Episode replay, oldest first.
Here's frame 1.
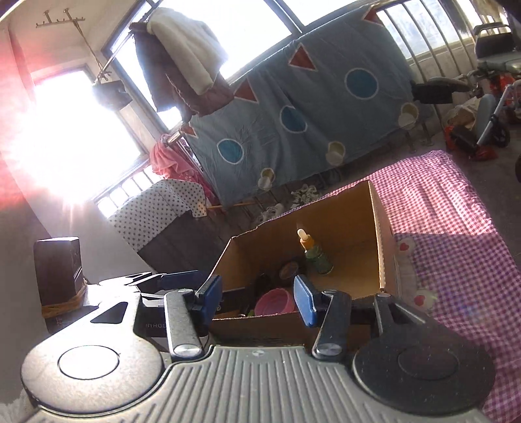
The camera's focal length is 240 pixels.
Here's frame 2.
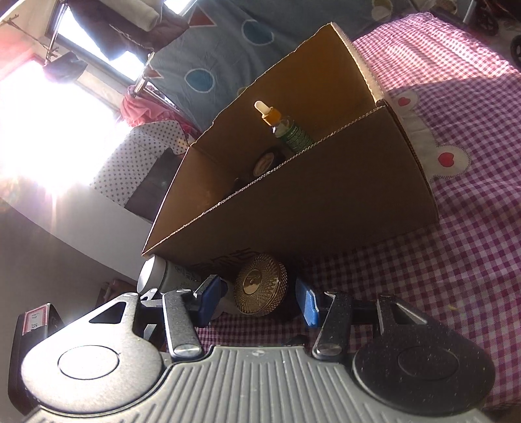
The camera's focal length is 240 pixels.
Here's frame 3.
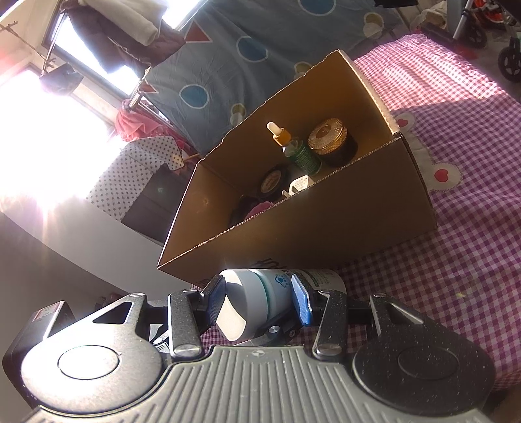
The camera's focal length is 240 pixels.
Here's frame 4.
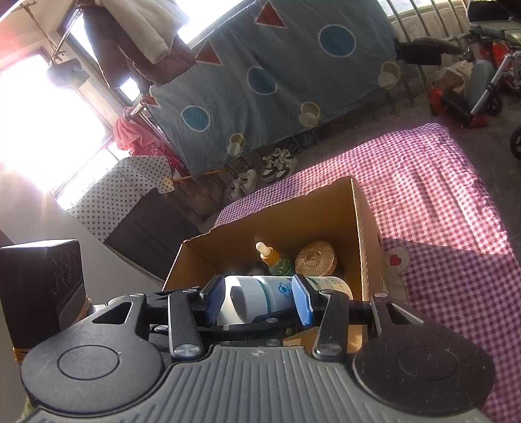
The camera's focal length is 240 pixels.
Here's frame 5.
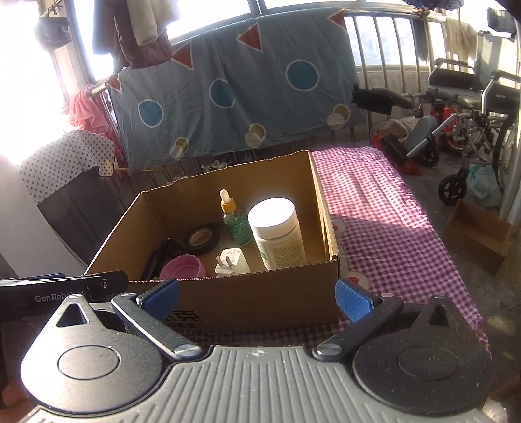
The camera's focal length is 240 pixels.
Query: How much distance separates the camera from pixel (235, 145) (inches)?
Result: 61.3
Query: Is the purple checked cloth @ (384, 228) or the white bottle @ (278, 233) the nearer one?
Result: white bottle
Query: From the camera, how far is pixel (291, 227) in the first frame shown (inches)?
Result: 16.8
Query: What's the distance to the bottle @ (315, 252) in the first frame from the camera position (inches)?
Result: 14.8
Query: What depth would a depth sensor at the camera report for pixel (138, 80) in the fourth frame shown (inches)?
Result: 34.9
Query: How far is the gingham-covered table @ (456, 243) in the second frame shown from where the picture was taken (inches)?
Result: 4.7
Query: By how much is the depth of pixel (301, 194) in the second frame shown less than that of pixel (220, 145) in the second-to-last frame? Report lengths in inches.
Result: 58.3
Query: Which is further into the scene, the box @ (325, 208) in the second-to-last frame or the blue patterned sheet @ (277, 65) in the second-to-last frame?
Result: blue patterned sheet
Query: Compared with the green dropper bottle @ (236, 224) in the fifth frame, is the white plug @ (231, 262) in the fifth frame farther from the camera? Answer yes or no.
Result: No
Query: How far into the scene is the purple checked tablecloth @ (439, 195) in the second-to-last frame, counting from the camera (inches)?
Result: 10.5
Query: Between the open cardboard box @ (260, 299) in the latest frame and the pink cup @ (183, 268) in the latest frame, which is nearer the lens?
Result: open cardboard box
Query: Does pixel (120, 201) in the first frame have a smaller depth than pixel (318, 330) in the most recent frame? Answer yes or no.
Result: No
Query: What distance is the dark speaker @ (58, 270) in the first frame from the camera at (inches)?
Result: 5.3
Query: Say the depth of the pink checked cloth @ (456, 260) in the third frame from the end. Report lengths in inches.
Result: 5.5
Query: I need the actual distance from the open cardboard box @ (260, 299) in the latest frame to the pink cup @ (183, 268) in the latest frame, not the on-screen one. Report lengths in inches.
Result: 7.4
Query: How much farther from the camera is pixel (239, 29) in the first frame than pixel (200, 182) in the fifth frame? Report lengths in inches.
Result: 37.9
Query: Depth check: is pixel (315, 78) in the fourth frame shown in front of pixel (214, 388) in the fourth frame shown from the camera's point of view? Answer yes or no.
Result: No
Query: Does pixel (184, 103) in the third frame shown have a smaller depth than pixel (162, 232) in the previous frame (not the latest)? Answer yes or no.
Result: No
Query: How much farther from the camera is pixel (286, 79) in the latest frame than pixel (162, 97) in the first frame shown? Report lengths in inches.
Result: 10.5
